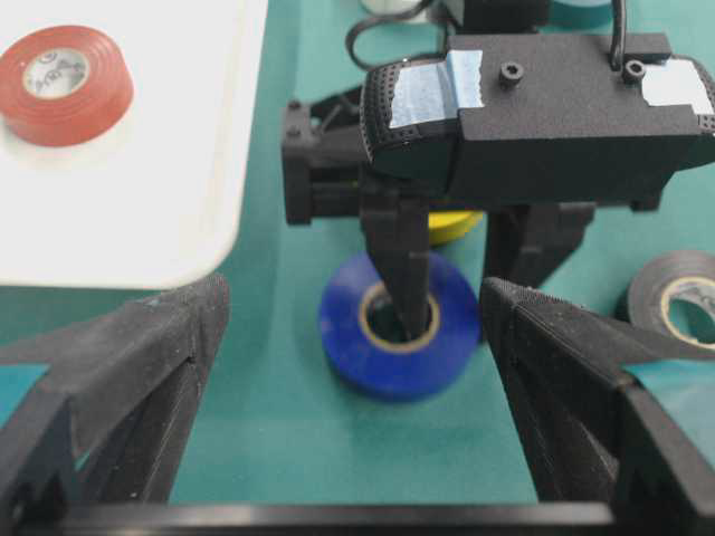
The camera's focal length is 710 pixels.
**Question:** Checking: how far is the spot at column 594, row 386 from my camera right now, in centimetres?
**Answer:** around 10.5 centimetres

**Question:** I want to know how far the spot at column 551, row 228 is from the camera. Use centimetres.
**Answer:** around 26.7 centimetres

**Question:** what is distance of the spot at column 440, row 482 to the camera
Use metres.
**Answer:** around 0.314 metres

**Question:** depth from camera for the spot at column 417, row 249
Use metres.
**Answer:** around 0.266 metres

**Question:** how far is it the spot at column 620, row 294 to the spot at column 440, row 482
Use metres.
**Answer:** around 0.134 metres

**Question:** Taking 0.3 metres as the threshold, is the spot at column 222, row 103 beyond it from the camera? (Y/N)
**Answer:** Y

